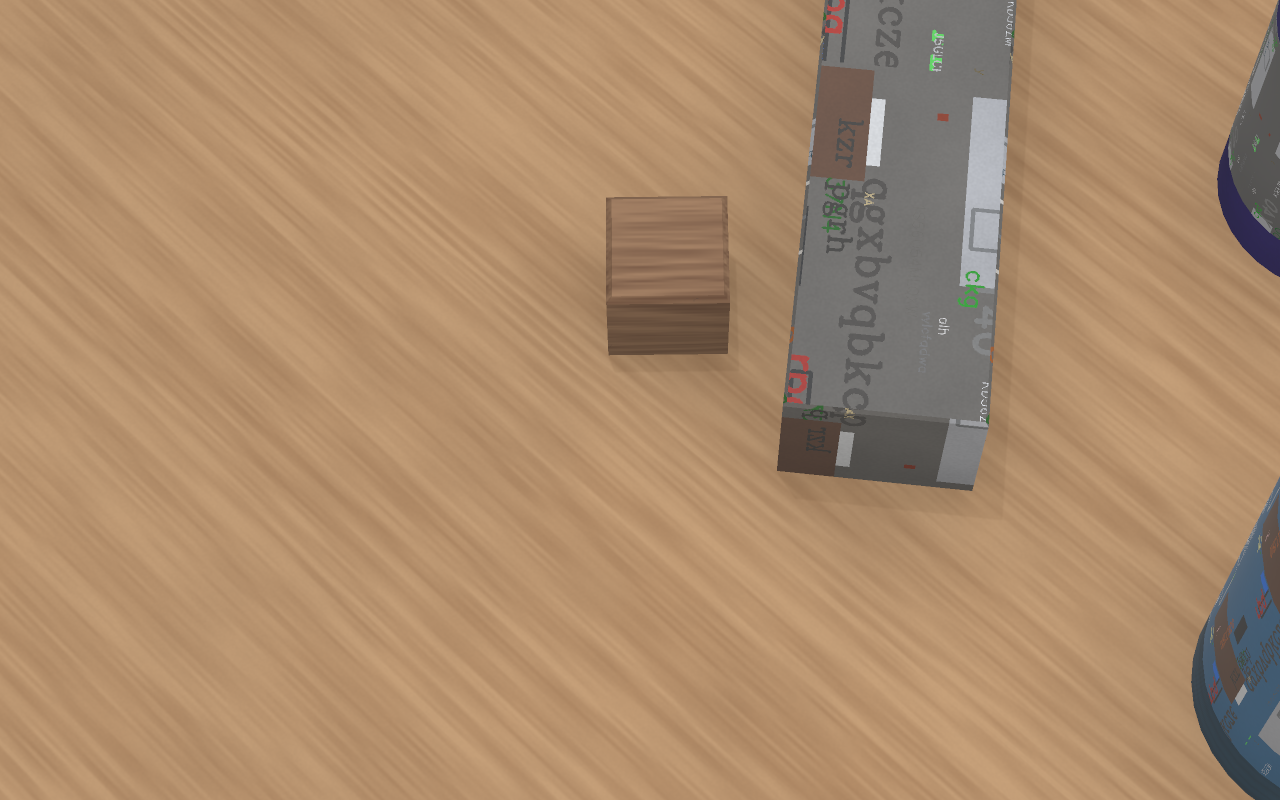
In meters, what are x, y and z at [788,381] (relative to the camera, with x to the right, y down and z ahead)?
(0.034, -0.004, 0.601)

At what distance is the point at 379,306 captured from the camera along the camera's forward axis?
2.142 ft

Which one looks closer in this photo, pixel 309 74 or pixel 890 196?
pixel 890 196

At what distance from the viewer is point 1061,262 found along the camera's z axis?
65.7 centimetres

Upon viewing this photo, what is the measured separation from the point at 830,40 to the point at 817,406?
99mm

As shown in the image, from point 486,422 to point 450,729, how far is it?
0.258 ft

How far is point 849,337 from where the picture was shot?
23.86 inches

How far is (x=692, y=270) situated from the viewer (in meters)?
0.62

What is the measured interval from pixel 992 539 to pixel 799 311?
73 mm

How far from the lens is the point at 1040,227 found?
2.169 feet

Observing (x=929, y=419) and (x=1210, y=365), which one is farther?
(x=1210, y=365)

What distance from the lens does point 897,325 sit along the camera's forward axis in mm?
607

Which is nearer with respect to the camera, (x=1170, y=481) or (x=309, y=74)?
(x=1170, y=481)

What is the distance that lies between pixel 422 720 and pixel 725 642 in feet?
0.24

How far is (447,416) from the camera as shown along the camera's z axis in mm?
639

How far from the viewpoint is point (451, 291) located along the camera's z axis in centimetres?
65.5

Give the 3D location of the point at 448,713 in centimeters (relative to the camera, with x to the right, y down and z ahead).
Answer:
(-4.4, 7.2, 60.6)
